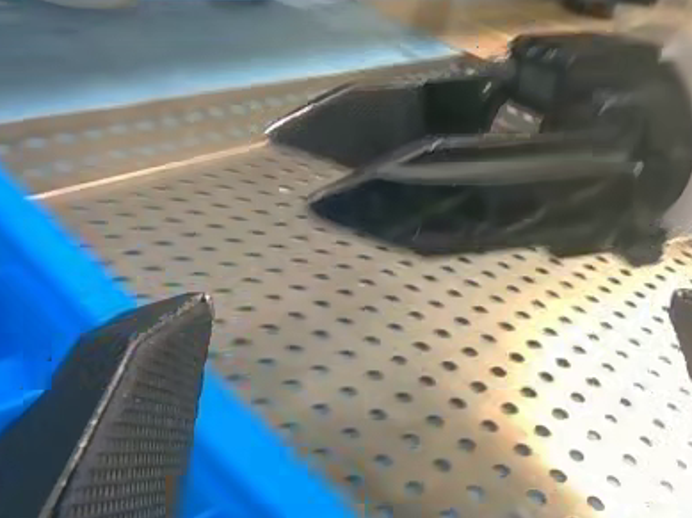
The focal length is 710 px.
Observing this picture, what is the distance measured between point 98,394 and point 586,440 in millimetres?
229

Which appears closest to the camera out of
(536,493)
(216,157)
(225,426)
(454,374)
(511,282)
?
(225,426)

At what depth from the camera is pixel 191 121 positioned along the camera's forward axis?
15.14 inches

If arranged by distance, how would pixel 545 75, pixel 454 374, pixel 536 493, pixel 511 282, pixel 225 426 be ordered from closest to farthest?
pixel 225 426, pixel 545 75, pixel 536 493, pixel 454 374, pixel 511 282

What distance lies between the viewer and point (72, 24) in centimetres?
53.9

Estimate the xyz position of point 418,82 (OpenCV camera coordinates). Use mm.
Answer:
(22, -53, 210)

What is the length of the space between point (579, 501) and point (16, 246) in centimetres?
19.7

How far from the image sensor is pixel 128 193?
1.162 feet

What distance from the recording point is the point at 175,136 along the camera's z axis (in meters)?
0.382

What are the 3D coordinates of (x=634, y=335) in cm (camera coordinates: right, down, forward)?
(13.7, 3.7, 32.7)

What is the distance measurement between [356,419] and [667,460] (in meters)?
0.119

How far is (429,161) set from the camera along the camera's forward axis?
0.162m

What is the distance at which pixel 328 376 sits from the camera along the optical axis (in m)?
0.266

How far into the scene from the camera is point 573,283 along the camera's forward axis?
0.358 m

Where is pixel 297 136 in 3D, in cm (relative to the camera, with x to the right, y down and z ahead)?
(-1.4, -3.6, 20.4)

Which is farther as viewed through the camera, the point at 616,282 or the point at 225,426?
the point at 616,282

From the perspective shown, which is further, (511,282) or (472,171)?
(511,282)

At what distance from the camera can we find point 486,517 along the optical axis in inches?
8.69

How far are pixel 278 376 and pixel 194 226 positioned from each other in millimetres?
109

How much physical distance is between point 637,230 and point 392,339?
0.413 feet

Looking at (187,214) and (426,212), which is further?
(187,214)

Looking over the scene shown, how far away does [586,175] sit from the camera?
173 mm

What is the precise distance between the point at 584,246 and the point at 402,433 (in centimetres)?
9.7
